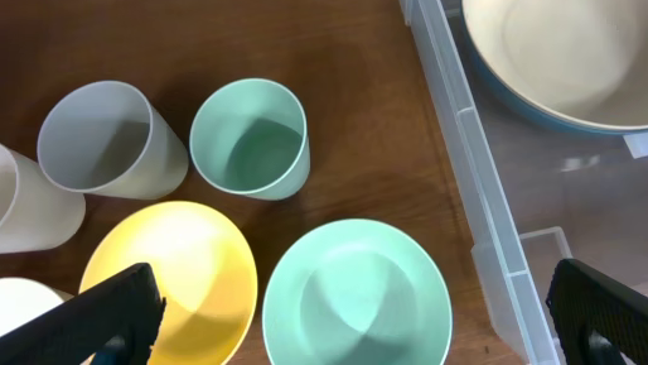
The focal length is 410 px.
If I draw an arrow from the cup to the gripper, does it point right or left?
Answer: right
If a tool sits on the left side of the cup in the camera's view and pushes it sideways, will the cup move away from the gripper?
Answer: no
